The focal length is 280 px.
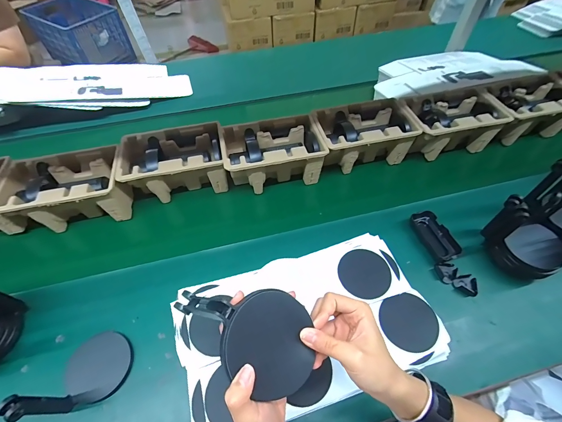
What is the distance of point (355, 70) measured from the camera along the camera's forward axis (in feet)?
3.822

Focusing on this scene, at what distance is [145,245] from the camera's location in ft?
2.314

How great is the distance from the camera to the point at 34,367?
45.0cm

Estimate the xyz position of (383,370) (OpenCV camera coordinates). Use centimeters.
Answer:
(10.2, 15.9, 27.7)

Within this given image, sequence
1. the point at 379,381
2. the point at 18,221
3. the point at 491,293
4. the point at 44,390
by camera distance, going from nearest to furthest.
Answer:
the point at 379,381
the point at 44,390
the point at 491,293
the point at 18,221

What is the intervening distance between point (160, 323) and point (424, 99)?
2.568ft

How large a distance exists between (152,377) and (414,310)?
0.444 m

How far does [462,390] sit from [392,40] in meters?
1.102

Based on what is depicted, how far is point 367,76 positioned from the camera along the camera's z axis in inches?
45.40

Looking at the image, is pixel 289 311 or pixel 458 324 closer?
pixel 289 311

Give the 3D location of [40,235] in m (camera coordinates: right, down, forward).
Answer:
(-0.548, 0.056, 0.632)

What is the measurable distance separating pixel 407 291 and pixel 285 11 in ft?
5.607

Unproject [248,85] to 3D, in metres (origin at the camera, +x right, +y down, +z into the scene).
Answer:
(-0.148, -0.567, 1.259)

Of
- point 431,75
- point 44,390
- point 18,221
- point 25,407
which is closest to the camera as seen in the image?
point 25,407

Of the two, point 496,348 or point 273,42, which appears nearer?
point 496,348

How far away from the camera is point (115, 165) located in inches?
22.96

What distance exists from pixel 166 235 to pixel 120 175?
189 millimetres

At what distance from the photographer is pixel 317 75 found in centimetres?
122.2

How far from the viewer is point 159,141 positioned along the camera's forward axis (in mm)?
626

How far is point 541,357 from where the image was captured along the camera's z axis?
17.85 inches

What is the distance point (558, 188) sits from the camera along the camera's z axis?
0.584 meters

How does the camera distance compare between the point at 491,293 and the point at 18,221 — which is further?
the point at 18,221

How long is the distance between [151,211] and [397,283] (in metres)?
0.559
